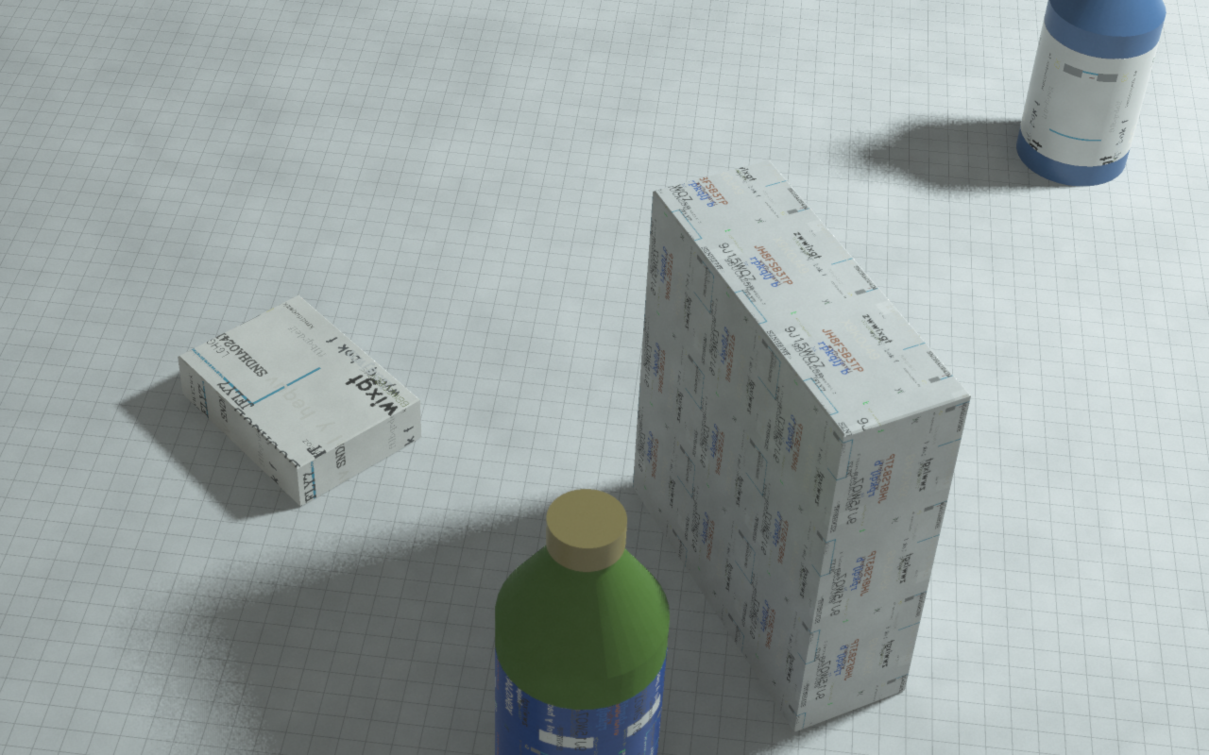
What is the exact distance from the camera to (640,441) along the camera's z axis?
0.98 meters

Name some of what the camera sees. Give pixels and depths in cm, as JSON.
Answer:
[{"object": "box", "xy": [791, 440], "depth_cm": 81.8}]

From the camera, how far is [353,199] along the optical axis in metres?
1.17

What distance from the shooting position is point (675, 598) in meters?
0.96

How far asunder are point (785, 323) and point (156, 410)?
373mm

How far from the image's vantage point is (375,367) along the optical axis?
1.02m

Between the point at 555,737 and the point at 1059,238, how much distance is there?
0.52 m

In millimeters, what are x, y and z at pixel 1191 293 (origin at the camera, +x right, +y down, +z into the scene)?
(328, -47, 1132)

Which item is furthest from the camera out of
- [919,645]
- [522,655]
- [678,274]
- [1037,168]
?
[1037,168]

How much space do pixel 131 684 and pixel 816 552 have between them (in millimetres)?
316

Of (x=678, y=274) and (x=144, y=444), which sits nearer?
(x=678, y=274)

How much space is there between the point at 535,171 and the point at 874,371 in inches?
17.08

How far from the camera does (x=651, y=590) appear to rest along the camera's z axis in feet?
2.56

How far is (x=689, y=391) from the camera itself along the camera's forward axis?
0.90 meters

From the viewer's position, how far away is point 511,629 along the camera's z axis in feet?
2.54

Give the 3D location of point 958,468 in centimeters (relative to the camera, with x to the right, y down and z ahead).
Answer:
(17.9, 4.6, 102.6)

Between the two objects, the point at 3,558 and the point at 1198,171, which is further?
the point at 1198,171

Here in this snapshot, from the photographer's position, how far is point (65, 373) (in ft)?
3.45
